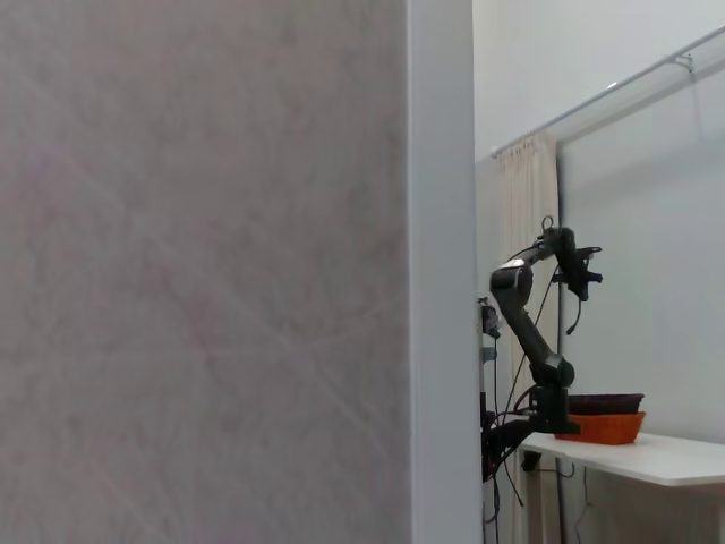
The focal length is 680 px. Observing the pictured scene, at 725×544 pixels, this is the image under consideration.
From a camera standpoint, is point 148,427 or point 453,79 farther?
point 453,79

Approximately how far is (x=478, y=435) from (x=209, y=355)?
225mm

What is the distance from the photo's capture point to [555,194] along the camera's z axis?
295.3 centimetres

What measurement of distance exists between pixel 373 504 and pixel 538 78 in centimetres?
293.3

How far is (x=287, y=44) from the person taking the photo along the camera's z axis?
1.824 ft

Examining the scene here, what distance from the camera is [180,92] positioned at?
527mm

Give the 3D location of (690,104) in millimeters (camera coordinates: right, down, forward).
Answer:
(1109, -584, 2398)

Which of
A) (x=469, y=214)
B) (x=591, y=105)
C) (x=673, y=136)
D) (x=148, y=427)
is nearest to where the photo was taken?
(x=148, y=427)

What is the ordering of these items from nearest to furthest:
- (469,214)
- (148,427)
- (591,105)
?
(148,427)
(469,214)
(591,105)

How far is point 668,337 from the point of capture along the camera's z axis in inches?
95.24

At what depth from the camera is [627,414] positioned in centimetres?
224.8

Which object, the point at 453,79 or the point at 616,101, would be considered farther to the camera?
the point at 616,101

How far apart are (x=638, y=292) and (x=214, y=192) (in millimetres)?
2329

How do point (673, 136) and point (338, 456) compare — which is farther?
point (673, 136)

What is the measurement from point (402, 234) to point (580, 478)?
2.523 meters

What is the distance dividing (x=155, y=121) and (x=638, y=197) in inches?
94.10

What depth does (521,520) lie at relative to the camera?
2716 mm

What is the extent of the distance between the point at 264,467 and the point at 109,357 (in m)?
0.138

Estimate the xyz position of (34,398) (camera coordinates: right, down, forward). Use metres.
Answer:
(-0.229, 0.085, 0.473)

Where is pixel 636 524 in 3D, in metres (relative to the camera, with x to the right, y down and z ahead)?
(0.962, 0.907, 2.505)

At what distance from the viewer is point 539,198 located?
2.945 meters

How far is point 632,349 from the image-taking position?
2.571 meters

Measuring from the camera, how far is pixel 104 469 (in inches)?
18.93
